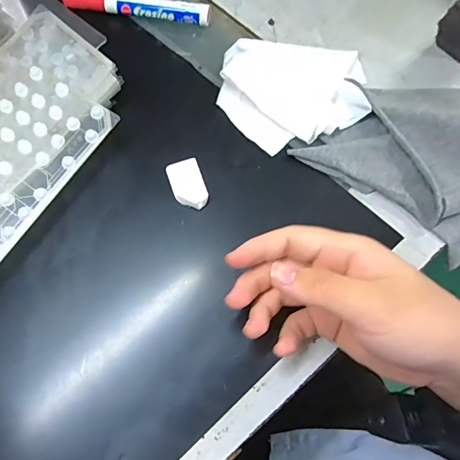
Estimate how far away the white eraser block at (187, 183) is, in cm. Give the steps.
Endpoints: (180, 161), (198, 210)
Actual size: about 4.2 cm
Size in the image = sqrt((198 - 180)^2 + (210 - 161)^2) = 52 px
Focal length: about 400 px
Depth = focal length * actual size / size in the image = 400 * 4.2 / 52 = 32.3 cm
